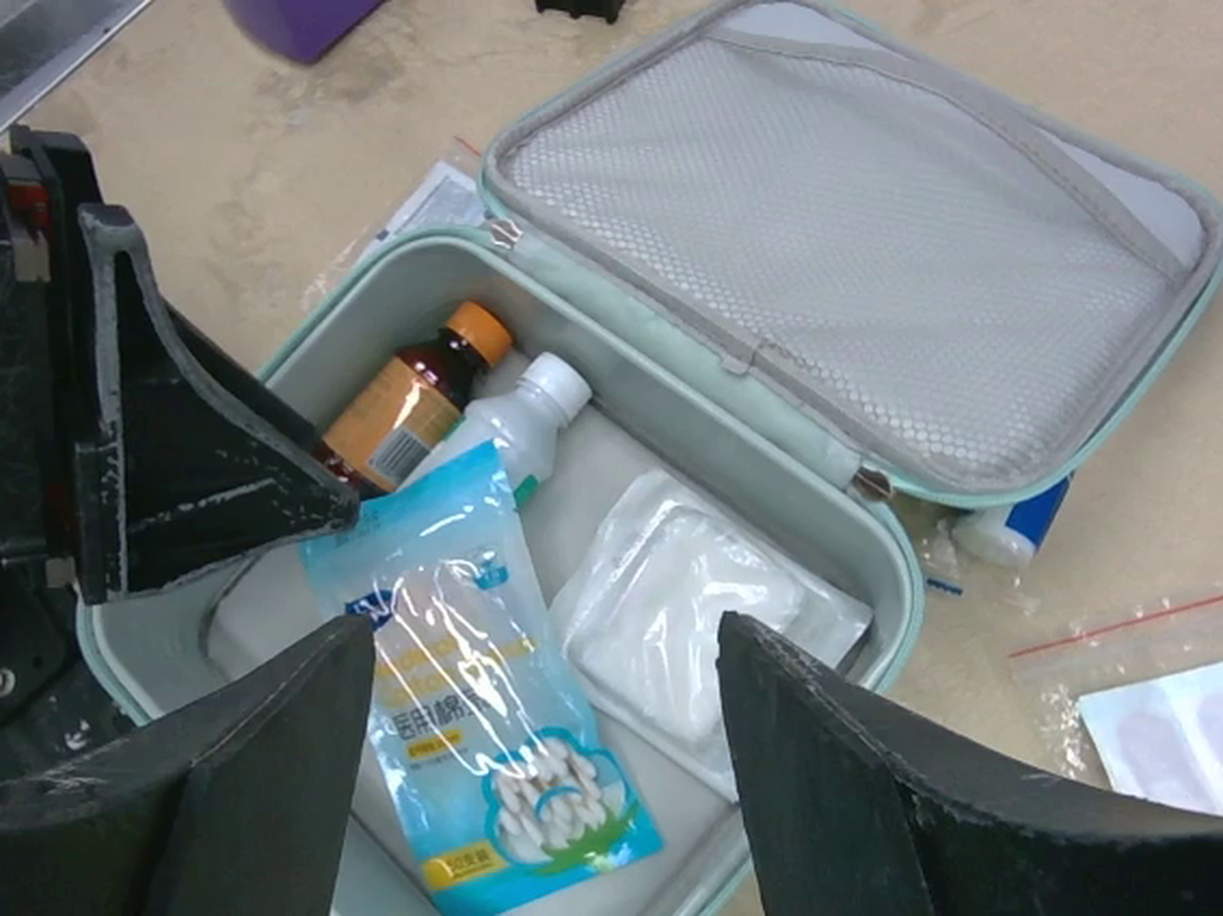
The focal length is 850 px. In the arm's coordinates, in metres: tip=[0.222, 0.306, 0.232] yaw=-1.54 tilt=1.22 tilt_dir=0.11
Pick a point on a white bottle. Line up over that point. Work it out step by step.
White bottle: at (523, 420)
Spot straight below the gripper: (652, 740)
Gap right in the image ≈ -0.045 m
Gap up in the image ≈ 0.126 m
Image right, in the arm's axes = (cos(yaw), sin(yaw)) = (cos(-1.54), sin(-1.54)) = (0.031, -1.000)
Image up, in the arm's axes = (-sin(yaw), cos(yaw)) = (1.000, 0.031)
Move = gap right × image right + gap up × image up = -0.045 × (0.031, -1.000) + 0.126 × (1.000, 0.031) = (0.125, 0.049) m
New position = tip + move = (0.222, 0.306) + (0.125, 0.049) = (0.347, 0.355) m
Distance to move = √(0.125² + 0.049²) = 0.134 m
Lined up before moving (within 0.02 m)? 0.134 ≥ 0.02, so no
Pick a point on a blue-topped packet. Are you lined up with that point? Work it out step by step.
Blue-topped packet: at (519, 809)
Spot straight below the gripper: (652, 740)
Gap right in the image ≈ -0.052 m
Gap up in the image ≈ -0.025 m
Image right, in the arm's axes = (cos(yaw), sin(yaw)) = (cos(-1.54), sin(-1.54)) = (0.031, -1.000)
Image up, in the arm's axes = (-sin(yaw), cos(yaw)) = (1.000, 0.031)
Move = gap right × image right + gap up × image up = -0.052 × (0.031, -1.000) + (-0.025) × (1.000, 0.031) = (-0.027, 0.051) m
New position = tip + move = (0.222, 0.306) + (-0.027, 0.051) = (0.195, 0.357) m
Distance to move = √((-0.027)² + 0.051²) = 0.058 m
Lined up (within 0.02 m)? 0.058 ≥ 0.02, so no
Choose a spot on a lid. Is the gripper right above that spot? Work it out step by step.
Lid: at (554, 376)
Spot straight below the gripper: (652, 740)
Gap right in the image ≈ -0.033 m
Gap up in the image ≈ 0.146 m
Image right, in the arm's axes = (cos(yaw), sin(yaw)) = (cos(-1.54), sin(-1.54)) = (0.031, -1.000)
Image up, in the arm's axes = (-sin(yaw), cos(yaw)) = (1.000, 0.031)
Move = gap right × image right + gap up × image up = -0.033 × (0.031, -1.000) + 0.146 × (1.000, 0.031) = (0.145, 0.038) m
New position = tip + move = (0.222, 0.306) + (0.145, 0.038) = (0.367, 0.344) m
Distance to move = √(0.145² + 0.038²) = 0.150 m
Lined up (within 0.02 m)? 0.150 ≥ 0.02, so no
